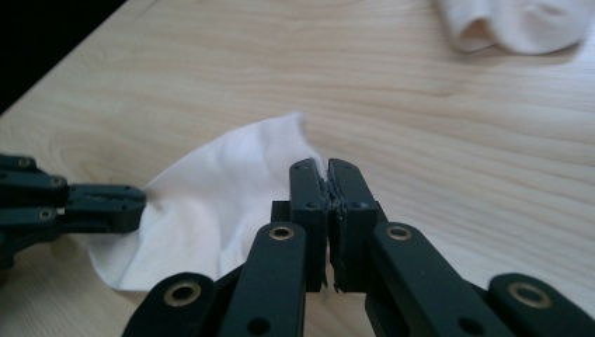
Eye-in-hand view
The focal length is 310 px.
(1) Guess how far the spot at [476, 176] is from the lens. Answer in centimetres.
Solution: 14.3cm
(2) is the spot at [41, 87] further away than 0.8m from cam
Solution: no
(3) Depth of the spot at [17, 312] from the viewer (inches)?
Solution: 7.4in
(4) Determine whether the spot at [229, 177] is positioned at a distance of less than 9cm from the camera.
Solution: no
